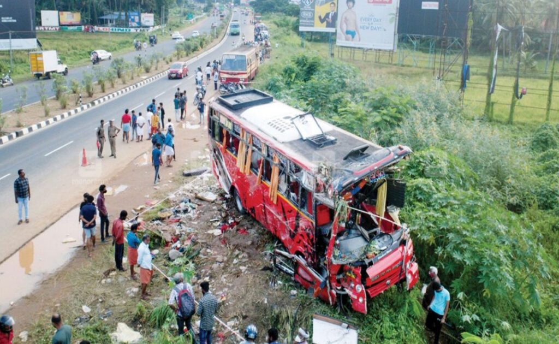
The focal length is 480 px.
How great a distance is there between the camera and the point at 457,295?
8367mm

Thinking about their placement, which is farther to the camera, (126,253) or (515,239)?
(126,253)

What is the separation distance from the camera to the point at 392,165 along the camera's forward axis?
27.5ft

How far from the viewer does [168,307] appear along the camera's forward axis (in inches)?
325

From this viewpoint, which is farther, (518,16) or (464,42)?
(518,16)

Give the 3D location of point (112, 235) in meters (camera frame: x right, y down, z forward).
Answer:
(-3.95, 1.50, 11.39)

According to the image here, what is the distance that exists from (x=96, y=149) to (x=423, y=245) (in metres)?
13.1

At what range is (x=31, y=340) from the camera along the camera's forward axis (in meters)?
7.77

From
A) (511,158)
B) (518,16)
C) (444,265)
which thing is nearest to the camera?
(444,265)

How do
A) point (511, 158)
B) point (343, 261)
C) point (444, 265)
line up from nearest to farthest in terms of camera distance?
point (343, 261), point (444, 265), point (511, 158)

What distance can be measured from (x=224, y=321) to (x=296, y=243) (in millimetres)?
1880

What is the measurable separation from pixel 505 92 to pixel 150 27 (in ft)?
198

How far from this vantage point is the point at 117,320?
8.35 metres

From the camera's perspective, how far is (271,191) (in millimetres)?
9641

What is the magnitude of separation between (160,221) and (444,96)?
487 inches

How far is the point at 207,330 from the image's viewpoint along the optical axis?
23.9 ft

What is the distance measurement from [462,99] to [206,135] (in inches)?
437

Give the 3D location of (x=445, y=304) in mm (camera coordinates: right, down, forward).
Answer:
(2616, 2090, 7621)

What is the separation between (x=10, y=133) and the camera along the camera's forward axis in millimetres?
19609

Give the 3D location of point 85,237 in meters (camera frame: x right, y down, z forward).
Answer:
(-4.34, 1.47, 10.80)

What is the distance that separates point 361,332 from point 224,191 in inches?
277

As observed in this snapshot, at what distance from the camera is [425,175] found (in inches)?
454

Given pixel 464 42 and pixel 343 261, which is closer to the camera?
pixel 343 261
